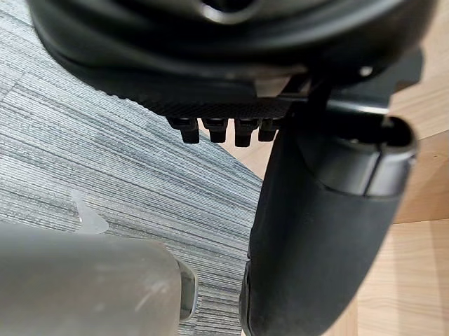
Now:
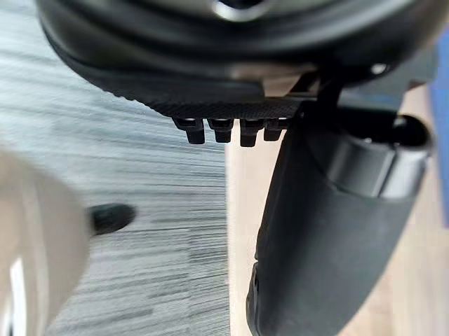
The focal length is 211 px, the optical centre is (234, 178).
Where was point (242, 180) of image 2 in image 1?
hidden
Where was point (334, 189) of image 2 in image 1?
on the gripper
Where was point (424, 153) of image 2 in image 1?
on the gripper
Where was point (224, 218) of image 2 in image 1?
hidden
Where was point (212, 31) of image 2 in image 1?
on the gripper
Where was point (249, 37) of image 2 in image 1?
on the gripper
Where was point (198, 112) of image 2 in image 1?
on the gripper
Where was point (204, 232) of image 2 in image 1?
[229, 304]
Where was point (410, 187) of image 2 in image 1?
on the gripper
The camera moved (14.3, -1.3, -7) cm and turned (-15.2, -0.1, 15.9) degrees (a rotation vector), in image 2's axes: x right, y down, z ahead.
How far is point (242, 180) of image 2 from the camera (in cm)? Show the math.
Match in image 1: hidden, so can't triangulate
Estimated depth ≈ 65.1 cm
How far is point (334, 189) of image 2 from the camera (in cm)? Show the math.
Match in image 1: it moves with the camera, so can't triangulate
Estimated depth ≈ 4.6 cm
